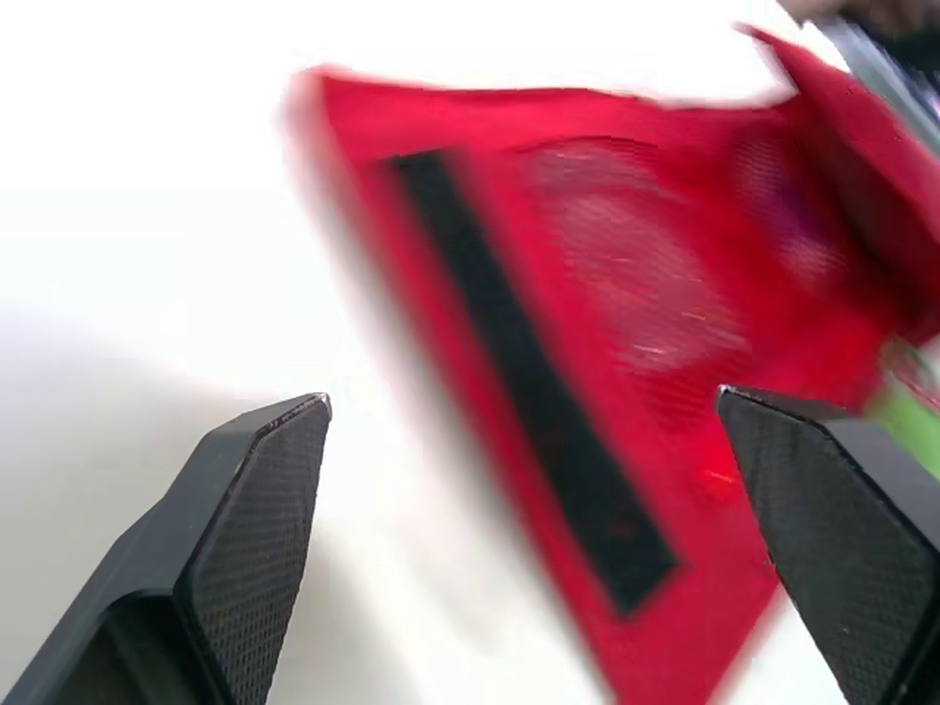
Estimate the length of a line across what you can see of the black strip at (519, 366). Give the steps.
Real span: about 12.0 cm
Edge pixels: (398, 157), (650, 591)
Span in pixels = sqrt((650 - 398)^2 + (591 - 157)^2) = 502 px
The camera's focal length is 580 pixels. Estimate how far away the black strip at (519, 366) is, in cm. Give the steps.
Depth = focal length * real span / span in pixels = 580 * 12.0 / 502 = 13.9 cm
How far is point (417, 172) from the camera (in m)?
0.14
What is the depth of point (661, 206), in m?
0.20
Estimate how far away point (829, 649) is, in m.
0.07
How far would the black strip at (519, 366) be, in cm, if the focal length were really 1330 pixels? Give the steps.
Depth = focal length * real span / span in pixels = 1330 * 12.0 / 502 = 31.8 cm
